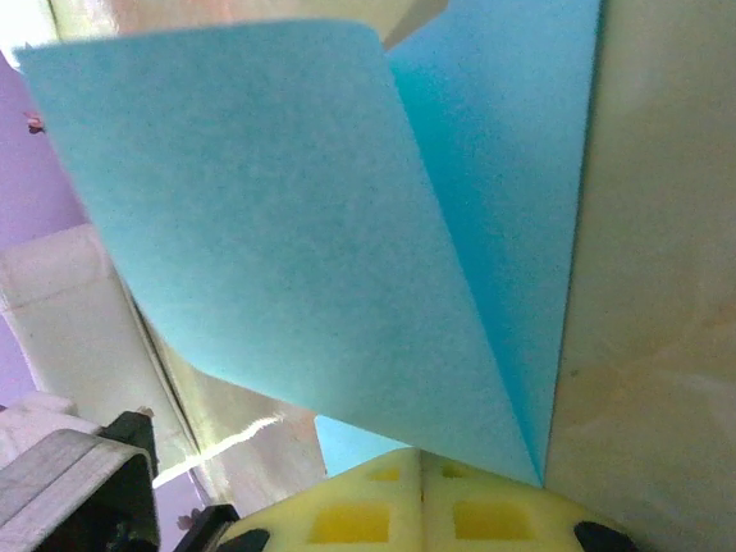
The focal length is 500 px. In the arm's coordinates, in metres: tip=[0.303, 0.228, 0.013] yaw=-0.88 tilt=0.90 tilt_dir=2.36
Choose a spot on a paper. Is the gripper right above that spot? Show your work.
Paper: at (243, 160)
Spot straight below the gripper: (440, 459)
Offset right in the image ≈ -0.009 m
Offset up in the image ≈ 0.062 m
Image right, in the arm's axes = (cos(yaw), sin(yaw)) = (cos(-0.88), sin(-0.88)) = (0.637, -0.771)
Image up, in the arm's axes = (-sin(yaw), cos(yaw)) = (0.771, 0.637)
Move = offset right × image right + offset up × image up = -0.009 × (0.637, -0.771) + 0.062 × (0.771, 0.637) = (0.042, 0.046) m
Goal = tip + move = (0.303, 0.228) + (0.042, 0.046) = (0.345, 0.274) m
Distance to move = √(0.042² + 0.046²) = 0.062 m
Lined up (within 0.02 m)? 0.062 ≥ 0.02, so no
